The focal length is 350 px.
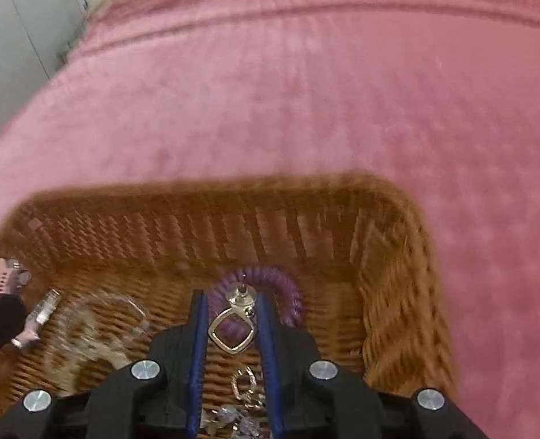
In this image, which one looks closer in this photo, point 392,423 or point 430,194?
point 392,423

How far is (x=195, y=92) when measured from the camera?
1.438ft

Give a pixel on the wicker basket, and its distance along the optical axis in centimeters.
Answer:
[402, 305], 15.5 centimeters

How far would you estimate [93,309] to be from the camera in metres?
0.204

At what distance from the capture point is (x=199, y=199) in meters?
0.206

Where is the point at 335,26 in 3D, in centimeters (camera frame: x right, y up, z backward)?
(12.5, 34.5, -56.1)

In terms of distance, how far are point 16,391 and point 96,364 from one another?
7.7 cm

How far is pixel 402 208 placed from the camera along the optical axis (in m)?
0.174

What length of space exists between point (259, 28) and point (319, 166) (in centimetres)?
43.5

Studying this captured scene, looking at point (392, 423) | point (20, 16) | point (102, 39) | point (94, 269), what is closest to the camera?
point (392, 423)

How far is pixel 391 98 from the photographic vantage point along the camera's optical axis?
0.361 m

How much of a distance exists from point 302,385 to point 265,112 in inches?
13.08

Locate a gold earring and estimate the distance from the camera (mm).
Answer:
(233, 330), 183 mm

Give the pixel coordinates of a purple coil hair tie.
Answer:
[282,284]

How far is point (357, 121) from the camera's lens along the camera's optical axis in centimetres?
33.6

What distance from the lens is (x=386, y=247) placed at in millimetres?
182

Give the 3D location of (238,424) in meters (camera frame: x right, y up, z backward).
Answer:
(-0.013, -0.100, -0.151)

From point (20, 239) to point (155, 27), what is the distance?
69.5cm

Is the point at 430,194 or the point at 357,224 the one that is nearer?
the point at 357,224

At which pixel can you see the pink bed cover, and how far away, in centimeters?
[351, 104], 36.2 centimeters

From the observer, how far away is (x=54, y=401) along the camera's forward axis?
6.0 cm
